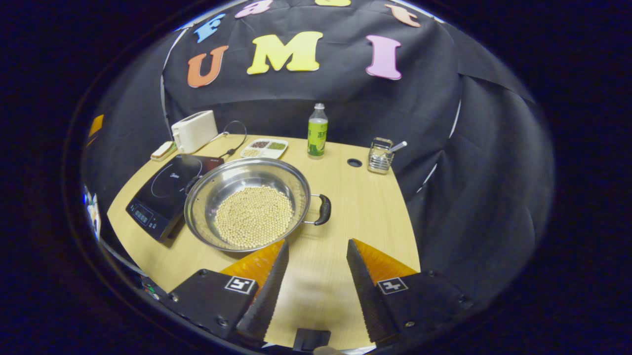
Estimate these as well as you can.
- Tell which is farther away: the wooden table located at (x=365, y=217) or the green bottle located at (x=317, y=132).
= green bottle
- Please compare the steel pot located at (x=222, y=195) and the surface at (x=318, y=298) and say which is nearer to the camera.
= surface at (x=318, y=298)
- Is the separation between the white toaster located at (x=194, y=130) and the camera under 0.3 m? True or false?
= false
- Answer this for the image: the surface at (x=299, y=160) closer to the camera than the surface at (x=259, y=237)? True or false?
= false
